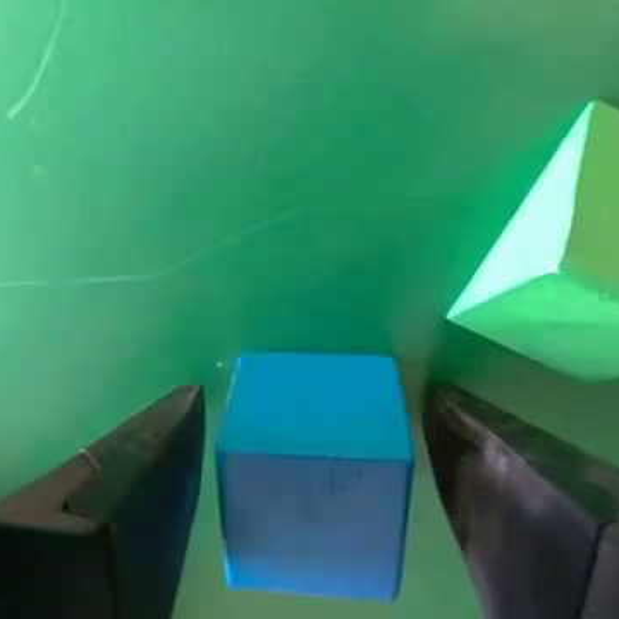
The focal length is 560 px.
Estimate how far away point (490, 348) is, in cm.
9.8
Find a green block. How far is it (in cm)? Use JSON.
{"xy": [612, 241], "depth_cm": 7.0}
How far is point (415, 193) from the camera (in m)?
0.09
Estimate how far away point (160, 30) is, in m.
0.08
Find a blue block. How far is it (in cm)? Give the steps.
Location: (315, 468)
Endpoints: (217, 469), (410, 479)
Apparent size = √((410 - 217)² + (479 - 469)²) = 193 px
Actual size ≈ 2.8 cm
Distance = focal length × actual size / apparent size = 560 × 2.8 / 193 = 8.1 cm
